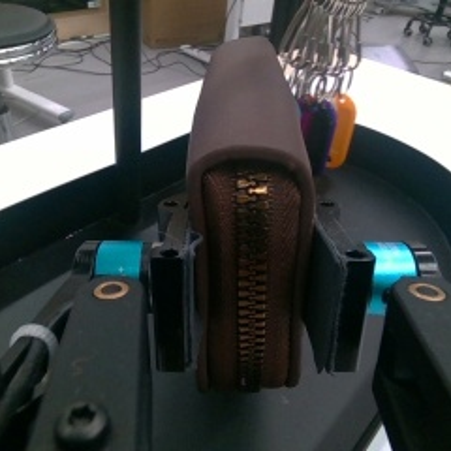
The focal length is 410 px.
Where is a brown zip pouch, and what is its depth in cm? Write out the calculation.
Pixel: (247, 177)
Opposite edges: (190, 217), (312, 210)
Size in pixels = √((312 − 190)² + (217 − 210)²) = 122 px
Real size ≈ 2.6 cm
Depth = focal length × real size ÷ size in pixels = 410 × 2.6 ÷ 122 = 8.7 cm
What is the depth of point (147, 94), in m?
1.843
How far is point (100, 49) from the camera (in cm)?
224.9
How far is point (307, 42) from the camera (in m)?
0.194
